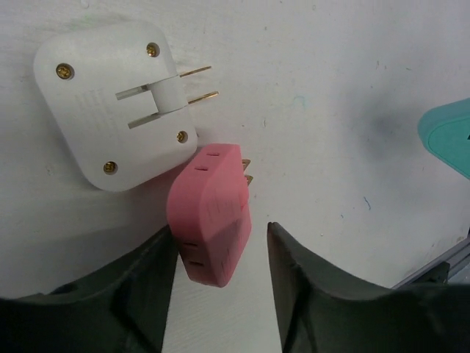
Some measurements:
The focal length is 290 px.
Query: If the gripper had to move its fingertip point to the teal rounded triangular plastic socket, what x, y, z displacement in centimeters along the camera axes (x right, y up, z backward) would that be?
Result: (14.5, 6.0, -4.1)
